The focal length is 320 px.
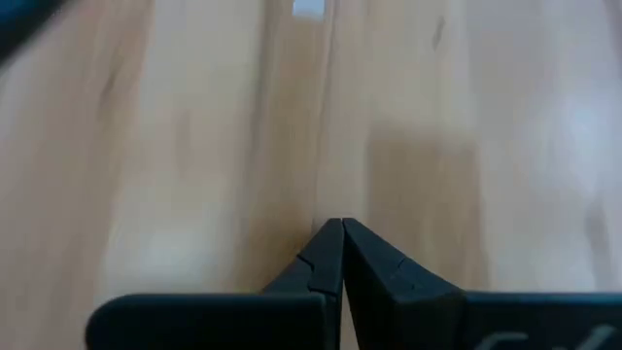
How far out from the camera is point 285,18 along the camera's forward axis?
12.3 centimetres

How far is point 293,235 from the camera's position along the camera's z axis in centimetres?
10.5

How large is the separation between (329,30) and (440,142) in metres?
0.06

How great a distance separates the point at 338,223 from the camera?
101 mm

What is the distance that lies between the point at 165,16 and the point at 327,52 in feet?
0.20

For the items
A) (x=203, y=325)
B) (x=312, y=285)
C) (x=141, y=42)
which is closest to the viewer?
(x=203, y=325)

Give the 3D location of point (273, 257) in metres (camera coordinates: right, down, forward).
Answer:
(-0.013, 0.026, 0.103)

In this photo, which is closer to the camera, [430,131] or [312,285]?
[312,285]

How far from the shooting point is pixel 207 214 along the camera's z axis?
0.10m

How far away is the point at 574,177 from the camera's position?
0.12 meters

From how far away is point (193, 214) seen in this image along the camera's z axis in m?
0.10

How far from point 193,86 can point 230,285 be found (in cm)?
7.0

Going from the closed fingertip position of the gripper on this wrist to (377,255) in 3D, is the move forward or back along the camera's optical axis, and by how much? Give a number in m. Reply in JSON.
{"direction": "back", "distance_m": 0.034}

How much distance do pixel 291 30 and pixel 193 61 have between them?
1.53 inches

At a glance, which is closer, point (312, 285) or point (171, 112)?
point (312, 285)

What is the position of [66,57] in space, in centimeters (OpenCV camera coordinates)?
(-8.6, -4.2, 10.9)

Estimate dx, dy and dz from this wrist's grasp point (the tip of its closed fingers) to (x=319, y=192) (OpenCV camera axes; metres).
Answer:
(-0.008, -0.014, 0.000)

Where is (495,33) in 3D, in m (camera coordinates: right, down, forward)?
(0.079, -0.062, 0.134)

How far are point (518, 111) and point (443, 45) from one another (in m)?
0.04

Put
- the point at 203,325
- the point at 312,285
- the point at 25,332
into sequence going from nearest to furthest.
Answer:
the point at 203,325 → the point at 312,285 → the point at 25,332

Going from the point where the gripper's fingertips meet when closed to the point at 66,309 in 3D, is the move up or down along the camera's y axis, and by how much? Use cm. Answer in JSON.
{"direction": "down", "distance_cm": 2.0}

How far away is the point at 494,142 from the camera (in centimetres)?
12.3

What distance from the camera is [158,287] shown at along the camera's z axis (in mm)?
97

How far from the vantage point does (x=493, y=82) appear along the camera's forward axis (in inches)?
5.07

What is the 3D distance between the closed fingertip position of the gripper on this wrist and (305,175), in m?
0.02

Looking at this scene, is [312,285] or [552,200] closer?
[312,285]

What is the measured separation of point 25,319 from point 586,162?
20.2 centimetres
